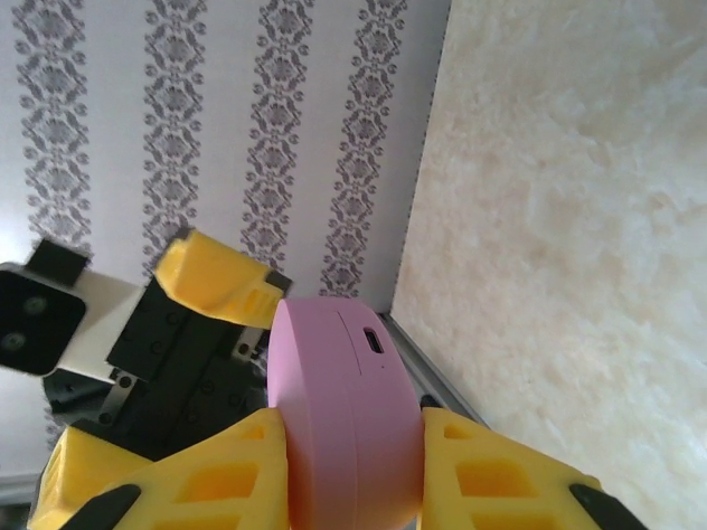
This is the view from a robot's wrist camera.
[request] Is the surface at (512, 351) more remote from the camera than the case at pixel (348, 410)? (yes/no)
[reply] yes
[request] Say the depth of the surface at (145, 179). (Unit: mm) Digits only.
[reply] 598
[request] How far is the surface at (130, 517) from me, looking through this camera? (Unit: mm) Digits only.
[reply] 56
